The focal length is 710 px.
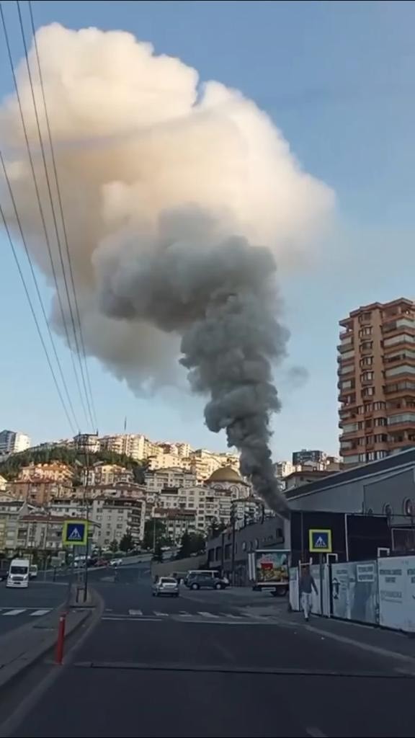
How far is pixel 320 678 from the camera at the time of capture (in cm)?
1113

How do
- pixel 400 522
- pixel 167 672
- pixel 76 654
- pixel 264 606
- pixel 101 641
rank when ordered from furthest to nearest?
pixel 400 522 → pixel 264 606 → pixel 101 641 → pixel 76 654 → pixel 167 672

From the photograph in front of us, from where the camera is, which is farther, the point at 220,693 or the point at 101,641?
the point at 101,641

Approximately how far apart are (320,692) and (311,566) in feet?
62.3

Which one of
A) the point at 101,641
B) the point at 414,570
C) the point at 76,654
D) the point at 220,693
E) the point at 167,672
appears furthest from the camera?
the point at 414,570

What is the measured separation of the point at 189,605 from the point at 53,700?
99.5 ft

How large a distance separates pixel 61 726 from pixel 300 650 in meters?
9.76

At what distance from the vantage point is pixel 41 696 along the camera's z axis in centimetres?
859

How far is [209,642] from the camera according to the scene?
16.8 meters

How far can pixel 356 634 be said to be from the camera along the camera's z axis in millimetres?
19828

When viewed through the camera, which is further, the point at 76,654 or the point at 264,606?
the point at 264,606

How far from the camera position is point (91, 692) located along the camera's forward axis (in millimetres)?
8891

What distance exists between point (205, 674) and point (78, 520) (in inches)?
537

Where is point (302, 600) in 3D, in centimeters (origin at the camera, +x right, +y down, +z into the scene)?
(378, 918, 2822)

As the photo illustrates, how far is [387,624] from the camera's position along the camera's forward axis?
20.7 m

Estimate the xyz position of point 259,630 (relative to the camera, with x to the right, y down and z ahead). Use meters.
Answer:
(1.55, 7.75, 21.08)

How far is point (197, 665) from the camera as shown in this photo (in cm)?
1210

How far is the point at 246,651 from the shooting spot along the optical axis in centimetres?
1495

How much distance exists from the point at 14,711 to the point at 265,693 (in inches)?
130

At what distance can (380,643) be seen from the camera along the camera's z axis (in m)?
17.6

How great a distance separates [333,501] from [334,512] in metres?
7.97

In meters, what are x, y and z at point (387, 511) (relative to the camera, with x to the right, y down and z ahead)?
(14.32, 11.29, 56.50)

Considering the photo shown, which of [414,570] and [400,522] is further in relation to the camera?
[400,522]
